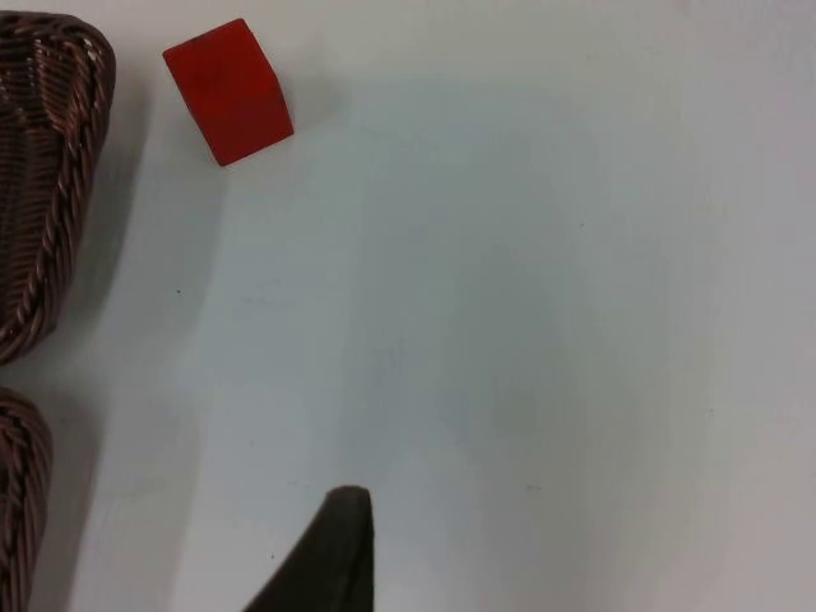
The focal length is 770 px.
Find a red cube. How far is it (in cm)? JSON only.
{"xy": [228, 91], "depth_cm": 41.5}
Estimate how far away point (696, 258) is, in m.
0.43
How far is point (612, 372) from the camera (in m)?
0.41
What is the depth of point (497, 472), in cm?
39.0
